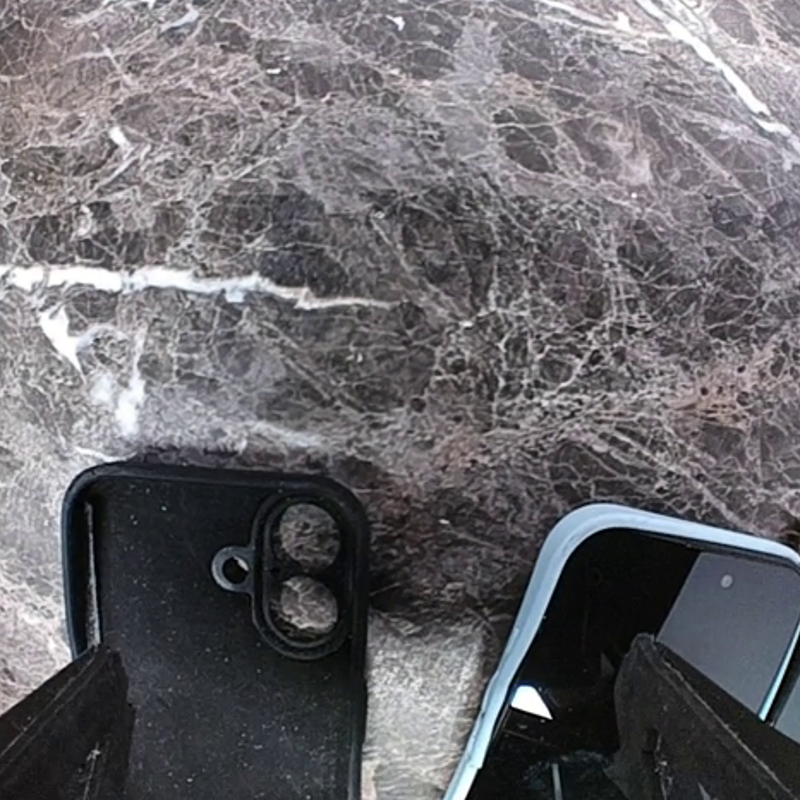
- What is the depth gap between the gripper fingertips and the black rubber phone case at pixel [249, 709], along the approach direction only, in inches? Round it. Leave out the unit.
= 1
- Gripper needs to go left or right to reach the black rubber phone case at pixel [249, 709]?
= left
